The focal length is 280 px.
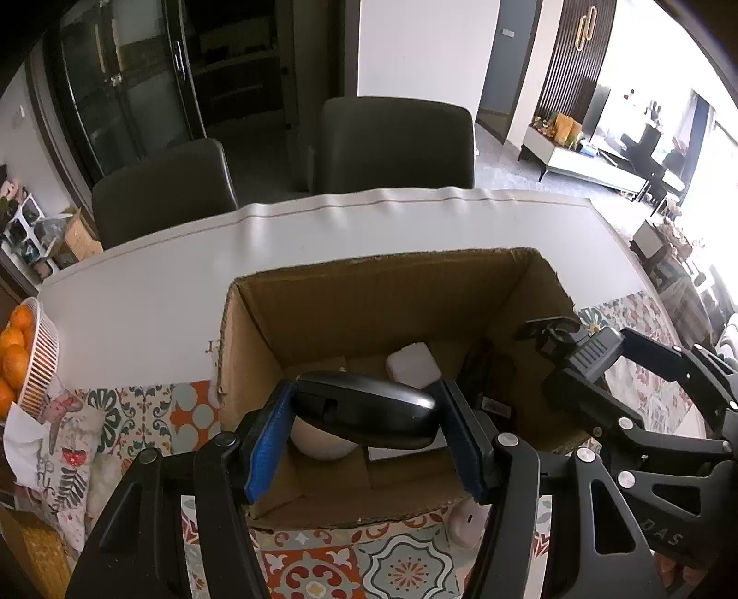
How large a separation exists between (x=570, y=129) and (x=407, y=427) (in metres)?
2.691

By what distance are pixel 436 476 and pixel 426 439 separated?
0.539 feet

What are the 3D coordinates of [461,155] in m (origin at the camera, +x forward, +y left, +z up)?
(0.582, -0.232, 0.381)

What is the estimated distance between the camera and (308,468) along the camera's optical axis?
0.239 m

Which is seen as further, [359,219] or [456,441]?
[359,219]

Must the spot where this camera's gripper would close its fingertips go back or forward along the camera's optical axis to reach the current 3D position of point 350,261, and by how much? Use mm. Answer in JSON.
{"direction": "forward", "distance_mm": 51}

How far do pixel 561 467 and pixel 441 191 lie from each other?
1.648ft

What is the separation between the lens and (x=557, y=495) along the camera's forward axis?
2.22 inches

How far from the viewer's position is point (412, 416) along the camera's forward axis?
0.093m

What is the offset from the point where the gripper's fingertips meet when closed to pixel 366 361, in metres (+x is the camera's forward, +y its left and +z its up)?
(0.162, -0.001, -0.016)

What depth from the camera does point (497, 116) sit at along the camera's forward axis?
2675mm

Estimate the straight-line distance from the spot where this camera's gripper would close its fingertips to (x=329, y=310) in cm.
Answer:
9.6

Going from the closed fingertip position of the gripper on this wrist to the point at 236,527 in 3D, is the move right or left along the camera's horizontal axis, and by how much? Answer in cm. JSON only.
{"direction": "left", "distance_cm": 2.7}

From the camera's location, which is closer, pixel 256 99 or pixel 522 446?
pixel 522 446

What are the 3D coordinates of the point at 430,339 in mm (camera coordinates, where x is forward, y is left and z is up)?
(285, -66, -27)

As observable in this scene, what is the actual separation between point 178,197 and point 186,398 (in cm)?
38.5

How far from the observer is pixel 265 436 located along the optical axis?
7.7cm

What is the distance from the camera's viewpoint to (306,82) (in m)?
0.992

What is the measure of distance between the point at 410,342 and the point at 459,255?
120 millimetres

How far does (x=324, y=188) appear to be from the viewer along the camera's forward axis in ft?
2.000

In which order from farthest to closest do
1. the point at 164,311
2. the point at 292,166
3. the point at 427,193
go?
the point at 292,166, the point at 427,193, the point at 164,311

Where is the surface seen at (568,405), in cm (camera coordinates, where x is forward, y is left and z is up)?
(10.3, -9.5, -4.3)

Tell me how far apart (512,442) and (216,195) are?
1.814ft

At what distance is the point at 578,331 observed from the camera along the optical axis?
13.1 cm

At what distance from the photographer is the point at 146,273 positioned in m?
0.365

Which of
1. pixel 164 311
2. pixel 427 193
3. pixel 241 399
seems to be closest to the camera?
pixel 241 399

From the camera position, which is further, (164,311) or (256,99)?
(256,99)
